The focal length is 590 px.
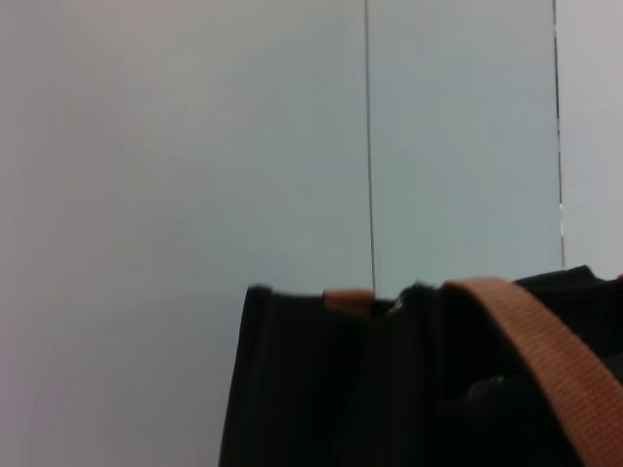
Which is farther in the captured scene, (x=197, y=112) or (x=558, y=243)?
(x=558, y=243)

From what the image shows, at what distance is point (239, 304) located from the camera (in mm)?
453

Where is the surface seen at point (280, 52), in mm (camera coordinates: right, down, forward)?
(-25, -145, 476)

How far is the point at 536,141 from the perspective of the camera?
2.425 ft

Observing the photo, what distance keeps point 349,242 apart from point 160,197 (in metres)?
0.186

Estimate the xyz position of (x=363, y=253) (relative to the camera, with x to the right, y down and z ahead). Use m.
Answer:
(0.048, 0.019, 0.544)

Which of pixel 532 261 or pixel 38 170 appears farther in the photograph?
pixel 532 261

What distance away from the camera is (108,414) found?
1.284ft

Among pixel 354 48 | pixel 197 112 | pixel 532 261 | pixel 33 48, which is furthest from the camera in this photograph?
pixel 532 261

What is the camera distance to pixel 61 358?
0.370 meters

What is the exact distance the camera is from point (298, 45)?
0.489m

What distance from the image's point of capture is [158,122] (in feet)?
1.340

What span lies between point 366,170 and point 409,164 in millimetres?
59

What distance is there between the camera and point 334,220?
0.520m

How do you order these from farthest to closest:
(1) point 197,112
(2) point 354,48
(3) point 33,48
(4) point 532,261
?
1. (4) point 532,261
2. (2) point 354,48
3. (1) point 197,112
4. (3) point 33,48

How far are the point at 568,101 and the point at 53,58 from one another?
2.070ft

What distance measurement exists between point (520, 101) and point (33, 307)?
0.581 m

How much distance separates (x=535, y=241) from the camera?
0.738 metres

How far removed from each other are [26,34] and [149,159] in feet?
0.338

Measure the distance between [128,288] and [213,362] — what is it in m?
0.089

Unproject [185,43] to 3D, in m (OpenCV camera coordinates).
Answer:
(-0.089, -0.134, 0.420)

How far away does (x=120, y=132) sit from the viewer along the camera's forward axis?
39.1 cm

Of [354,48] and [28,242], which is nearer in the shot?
[28,242]
